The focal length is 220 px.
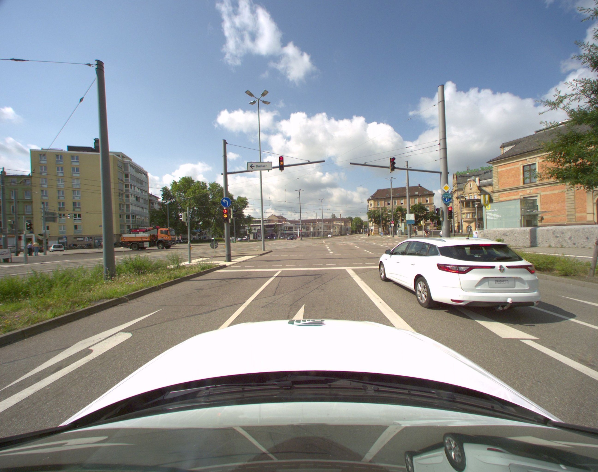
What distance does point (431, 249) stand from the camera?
15.6 ft

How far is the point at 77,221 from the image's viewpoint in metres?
53.0

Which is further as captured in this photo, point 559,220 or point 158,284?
point 559,220

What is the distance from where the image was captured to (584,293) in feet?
17.8

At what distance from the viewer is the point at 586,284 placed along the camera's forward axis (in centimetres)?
617

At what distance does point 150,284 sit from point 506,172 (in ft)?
137

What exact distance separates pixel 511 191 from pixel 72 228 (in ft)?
280

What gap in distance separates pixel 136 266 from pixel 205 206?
60.4 metres

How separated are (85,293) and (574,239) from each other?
24.0 meters

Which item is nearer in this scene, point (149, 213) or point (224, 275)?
point (224, 275)

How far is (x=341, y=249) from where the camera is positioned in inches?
895

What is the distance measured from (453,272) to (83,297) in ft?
26.4

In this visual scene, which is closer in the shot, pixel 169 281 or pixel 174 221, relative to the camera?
pixel 169 281

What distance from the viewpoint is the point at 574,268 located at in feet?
22.8

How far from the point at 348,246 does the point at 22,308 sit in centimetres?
2565

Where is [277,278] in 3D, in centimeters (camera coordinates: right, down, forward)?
(-91, 155, 802)

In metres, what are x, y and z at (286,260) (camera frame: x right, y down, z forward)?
(-1.06, 1.57, 13.87)

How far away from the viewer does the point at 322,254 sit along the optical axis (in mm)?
17733

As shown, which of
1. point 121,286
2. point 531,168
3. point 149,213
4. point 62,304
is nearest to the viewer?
point 62,304

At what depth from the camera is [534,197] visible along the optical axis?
2858cm

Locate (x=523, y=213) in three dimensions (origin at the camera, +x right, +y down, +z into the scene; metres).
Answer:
(22.32, -2.08, 22.66)

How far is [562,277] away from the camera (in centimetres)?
686

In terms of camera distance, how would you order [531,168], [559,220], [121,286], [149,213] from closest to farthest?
[121,286]
[531,168]
[559,220]
[149,213]
